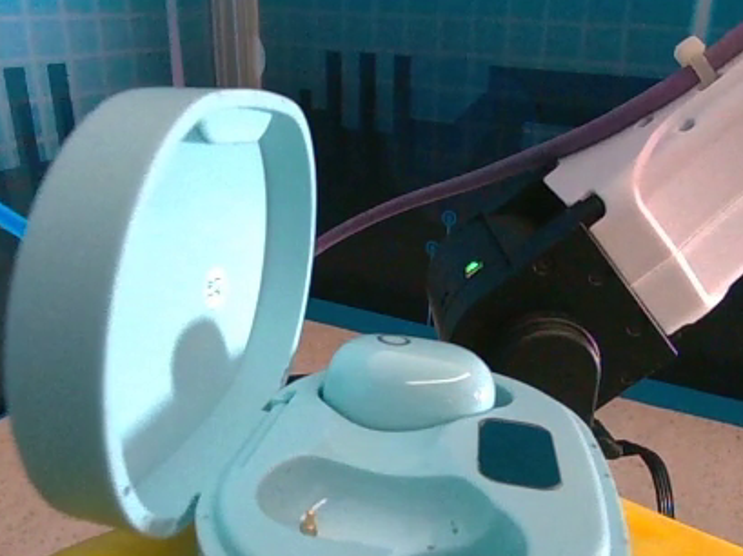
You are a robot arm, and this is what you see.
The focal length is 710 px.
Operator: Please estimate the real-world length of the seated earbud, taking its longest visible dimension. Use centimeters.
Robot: 2.1 cm.
